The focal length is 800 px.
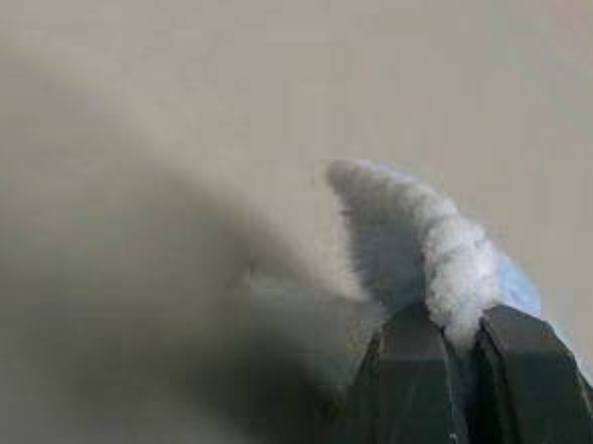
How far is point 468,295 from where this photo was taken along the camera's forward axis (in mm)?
86

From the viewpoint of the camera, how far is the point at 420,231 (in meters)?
0.101

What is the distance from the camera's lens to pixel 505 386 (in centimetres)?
7.0

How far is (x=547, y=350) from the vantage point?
0.246 ft

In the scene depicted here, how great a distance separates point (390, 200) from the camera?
11.0 centimetres

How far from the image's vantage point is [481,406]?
0.073m

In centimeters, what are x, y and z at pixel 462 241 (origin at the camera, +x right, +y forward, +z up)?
(2.0, 9.5, -0.2)

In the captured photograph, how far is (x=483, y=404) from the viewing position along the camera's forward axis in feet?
0.241

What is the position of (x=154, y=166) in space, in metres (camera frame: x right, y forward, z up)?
(-0.034, 0.200, 0.013)

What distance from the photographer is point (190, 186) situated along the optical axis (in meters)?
0.204

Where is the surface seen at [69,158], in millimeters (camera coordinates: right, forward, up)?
(-50, 183, 14)

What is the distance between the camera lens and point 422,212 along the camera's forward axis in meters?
0.102
